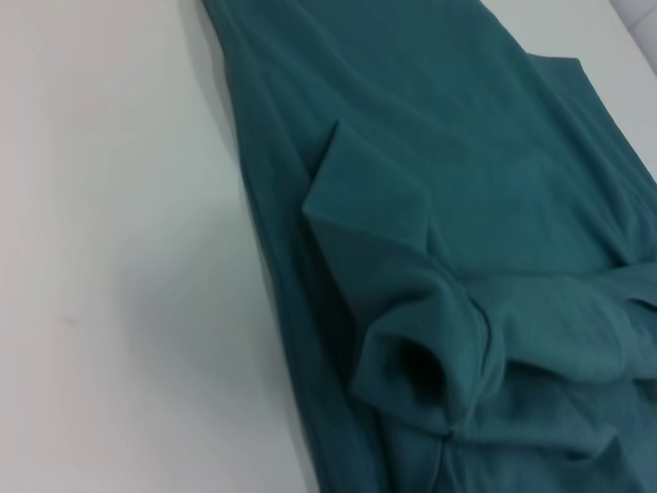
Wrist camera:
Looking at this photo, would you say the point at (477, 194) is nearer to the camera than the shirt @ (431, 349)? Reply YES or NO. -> NO
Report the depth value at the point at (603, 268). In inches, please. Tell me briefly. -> Measured from the camera, the point at (603, 268) is 16.5 inches away.
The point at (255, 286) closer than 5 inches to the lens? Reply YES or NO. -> NO
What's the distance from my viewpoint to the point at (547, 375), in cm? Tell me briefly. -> The camera sees the point at (547, 375) at a depth of 28.6 centimetres.
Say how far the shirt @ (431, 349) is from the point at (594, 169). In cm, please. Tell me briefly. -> A straight line from the shirt @ (431, 349) to the point at (594, 169) would be 34.4 centimetres long.
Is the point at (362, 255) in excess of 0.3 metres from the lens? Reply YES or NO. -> NO
